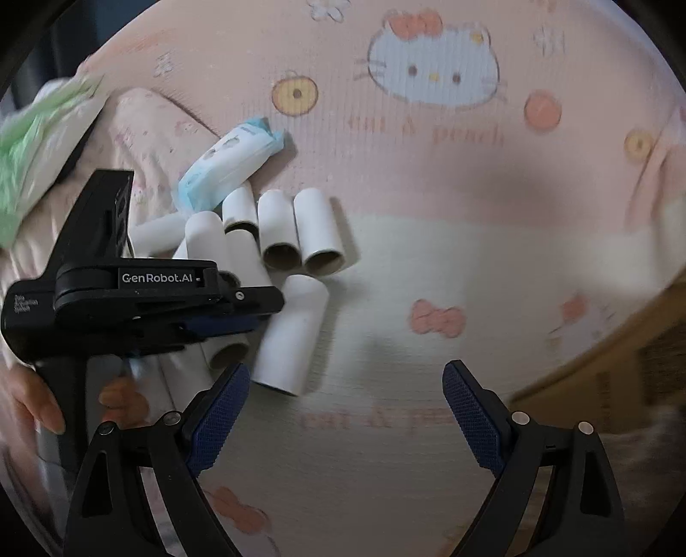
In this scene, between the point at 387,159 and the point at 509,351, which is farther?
the point at 387,159

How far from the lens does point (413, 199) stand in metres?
0.316

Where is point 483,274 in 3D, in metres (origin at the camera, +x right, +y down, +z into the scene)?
(0.151, -0.015, 0.256)

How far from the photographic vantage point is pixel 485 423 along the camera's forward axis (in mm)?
69

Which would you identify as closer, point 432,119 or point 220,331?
point 220,331

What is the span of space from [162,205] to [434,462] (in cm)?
42.0

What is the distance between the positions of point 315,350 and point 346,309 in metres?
0.049

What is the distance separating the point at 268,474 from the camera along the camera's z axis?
17.0 centimetres

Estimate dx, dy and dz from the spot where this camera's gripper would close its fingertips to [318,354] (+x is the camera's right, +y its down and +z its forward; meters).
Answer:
(-0.022, 0.022, 0.099)

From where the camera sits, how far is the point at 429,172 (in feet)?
1.008

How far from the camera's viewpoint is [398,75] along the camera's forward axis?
9.70 inches

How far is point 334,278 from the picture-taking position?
27.1 cm

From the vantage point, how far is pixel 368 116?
0.285m

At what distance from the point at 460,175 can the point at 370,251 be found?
166 mm

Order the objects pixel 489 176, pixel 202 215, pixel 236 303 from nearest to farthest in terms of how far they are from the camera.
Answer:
1. pixel 236 303
2. pixel 202 215
3. pixel 489 176

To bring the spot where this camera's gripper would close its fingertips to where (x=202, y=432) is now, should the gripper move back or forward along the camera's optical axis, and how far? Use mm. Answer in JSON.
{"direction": "back", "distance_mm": 64}

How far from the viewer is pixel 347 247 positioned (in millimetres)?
292

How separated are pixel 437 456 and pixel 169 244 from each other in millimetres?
365

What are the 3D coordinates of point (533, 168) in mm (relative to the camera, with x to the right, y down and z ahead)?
(265, -166, 269)

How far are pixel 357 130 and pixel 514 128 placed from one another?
8.56 inches

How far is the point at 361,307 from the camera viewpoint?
0.250 meters

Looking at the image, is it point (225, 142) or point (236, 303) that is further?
point (225, 142)

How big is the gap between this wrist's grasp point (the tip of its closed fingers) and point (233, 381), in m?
0.057

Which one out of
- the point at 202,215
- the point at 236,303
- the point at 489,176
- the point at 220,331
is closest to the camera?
the point at 236,303

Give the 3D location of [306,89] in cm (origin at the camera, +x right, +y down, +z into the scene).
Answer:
(-4.7, -25.9, 27.1)

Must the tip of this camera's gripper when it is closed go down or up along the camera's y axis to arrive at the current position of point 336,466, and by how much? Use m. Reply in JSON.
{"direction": "down", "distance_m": 0.103}

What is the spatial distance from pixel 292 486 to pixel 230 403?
0.136 m
